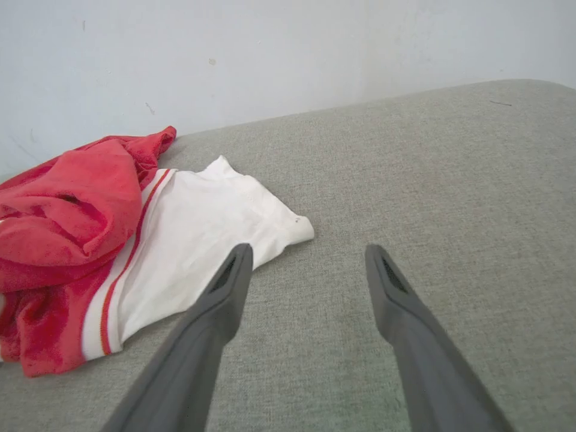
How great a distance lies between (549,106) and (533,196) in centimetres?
15.9

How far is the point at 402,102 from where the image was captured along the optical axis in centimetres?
32.4

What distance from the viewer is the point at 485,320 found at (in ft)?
0.437

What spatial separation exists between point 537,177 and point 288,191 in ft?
0.585

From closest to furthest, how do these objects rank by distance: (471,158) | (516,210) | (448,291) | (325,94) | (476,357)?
(476,357) → (448,291) → (516,210) → (471,158) → (325,94)

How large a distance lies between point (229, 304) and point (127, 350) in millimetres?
113

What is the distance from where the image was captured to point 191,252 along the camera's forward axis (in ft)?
0.628

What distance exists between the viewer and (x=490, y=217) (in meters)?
0.174

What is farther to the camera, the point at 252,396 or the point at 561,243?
the point at 561,243

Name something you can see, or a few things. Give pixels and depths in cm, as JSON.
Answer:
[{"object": "garment", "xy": [107, 240], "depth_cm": 18.4}]

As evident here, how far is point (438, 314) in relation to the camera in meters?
0.140

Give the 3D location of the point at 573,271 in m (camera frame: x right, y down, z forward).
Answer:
(0.149, 0.029, 0.141)

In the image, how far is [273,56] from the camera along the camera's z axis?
1.403ft

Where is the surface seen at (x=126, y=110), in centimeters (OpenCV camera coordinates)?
(-26.2, -17.1, 49.2)

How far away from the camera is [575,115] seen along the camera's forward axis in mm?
249

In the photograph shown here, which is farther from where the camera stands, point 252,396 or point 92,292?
point 92,292

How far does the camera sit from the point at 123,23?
1.318 feet

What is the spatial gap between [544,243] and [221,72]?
1.457ft
